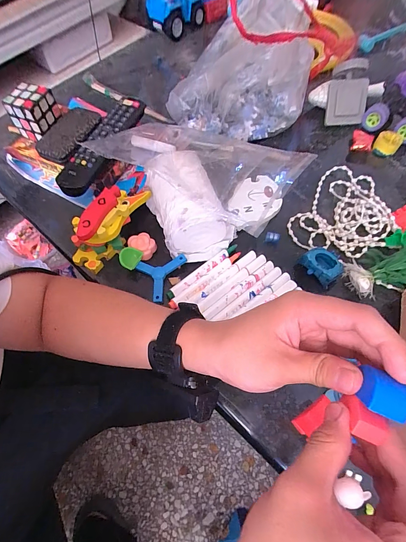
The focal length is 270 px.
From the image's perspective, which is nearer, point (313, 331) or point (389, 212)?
point (313, 331)

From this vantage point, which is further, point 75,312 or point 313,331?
point 75,312

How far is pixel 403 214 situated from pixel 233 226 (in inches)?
8.84

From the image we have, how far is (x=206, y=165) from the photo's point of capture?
37.2cm

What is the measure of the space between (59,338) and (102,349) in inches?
2.10

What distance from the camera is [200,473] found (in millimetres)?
543

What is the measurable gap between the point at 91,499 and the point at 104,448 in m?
0.107

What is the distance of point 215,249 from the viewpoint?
14.34 inches

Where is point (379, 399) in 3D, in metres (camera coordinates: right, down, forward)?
(0.096, 0.073, 0.143)

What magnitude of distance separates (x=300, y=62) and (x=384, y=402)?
0.465m

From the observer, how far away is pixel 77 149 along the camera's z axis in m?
0.407

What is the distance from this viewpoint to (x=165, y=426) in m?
0.595

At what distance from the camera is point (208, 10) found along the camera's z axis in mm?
663

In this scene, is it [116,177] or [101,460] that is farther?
[101,460]

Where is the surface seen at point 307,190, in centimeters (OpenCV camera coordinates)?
(14.6, -10.4, 42.0)

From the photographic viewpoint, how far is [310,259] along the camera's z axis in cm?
33.4

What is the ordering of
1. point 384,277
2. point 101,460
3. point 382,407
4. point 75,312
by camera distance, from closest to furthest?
point 382,407, point 75,312, point 384,277, point 101,460

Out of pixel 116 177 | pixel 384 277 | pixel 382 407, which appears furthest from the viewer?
pixel 116 177

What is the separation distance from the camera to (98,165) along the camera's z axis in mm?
406

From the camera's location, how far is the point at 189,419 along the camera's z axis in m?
0.603

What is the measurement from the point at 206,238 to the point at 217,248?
21 mm

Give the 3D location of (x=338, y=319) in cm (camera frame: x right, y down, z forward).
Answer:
(8.4, 3.3, 17.1)

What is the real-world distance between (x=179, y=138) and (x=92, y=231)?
187mm
